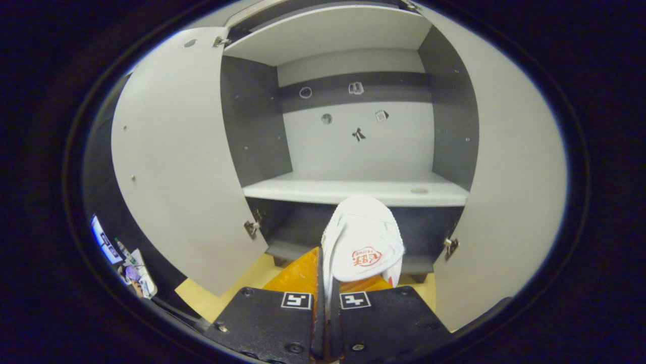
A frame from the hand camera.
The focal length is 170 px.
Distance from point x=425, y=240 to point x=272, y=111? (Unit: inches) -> 25.2 inches.
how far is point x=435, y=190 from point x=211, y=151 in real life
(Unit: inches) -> 17.9 inches.
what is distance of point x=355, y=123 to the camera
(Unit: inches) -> 18.0 inches.
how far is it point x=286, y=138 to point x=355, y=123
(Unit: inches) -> 9.9 inches.
